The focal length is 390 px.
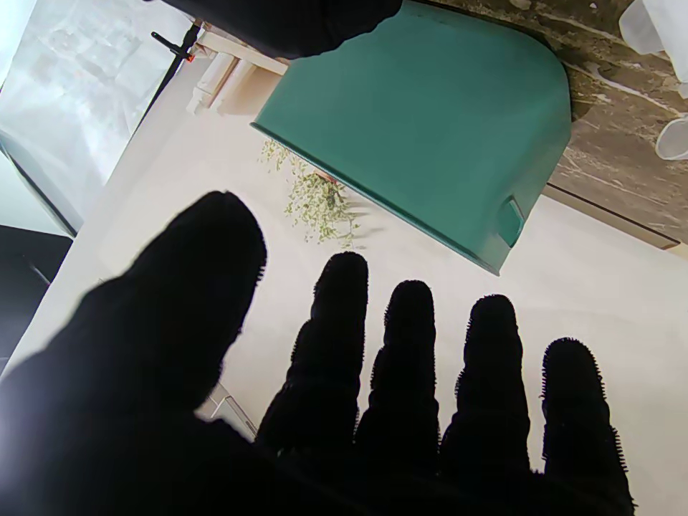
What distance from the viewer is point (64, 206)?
1.929 metres

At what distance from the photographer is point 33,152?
214.6cm

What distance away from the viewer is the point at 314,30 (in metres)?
0.207

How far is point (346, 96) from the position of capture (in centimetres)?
30.1

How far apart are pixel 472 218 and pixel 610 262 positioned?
0.398 metres

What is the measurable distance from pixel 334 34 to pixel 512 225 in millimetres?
198

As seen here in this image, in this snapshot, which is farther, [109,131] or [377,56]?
[109,131]

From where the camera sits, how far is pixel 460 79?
261 millimetres

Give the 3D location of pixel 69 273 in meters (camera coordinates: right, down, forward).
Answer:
(-0.761, 0.044, 1.142)

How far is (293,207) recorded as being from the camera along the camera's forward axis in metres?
0.826

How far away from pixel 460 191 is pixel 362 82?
4.64 inches

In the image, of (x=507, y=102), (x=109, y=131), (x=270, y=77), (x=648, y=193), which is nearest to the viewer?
(x=507, y=102)

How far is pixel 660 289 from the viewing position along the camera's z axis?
0.493 metres

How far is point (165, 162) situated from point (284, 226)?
0.448 metres

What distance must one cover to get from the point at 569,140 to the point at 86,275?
1.188m

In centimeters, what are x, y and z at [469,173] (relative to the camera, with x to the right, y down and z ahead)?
(8.3, -5.6, 25.2)

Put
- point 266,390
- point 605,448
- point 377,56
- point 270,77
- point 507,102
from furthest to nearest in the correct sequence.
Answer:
point 270,77
point 266,390
point 377,56
point 507,102
point 605,448

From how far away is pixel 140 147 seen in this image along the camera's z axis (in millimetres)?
1122

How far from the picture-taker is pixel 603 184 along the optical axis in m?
0.401

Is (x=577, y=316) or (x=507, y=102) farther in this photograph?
(x=577, y=316)

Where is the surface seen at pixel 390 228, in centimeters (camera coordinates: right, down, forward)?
(8.7, -5.3, 70.8)

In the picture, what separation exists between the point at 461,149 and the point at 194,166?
88.1cm

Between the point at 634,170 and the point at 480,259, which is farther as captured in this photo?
the point at 634,170
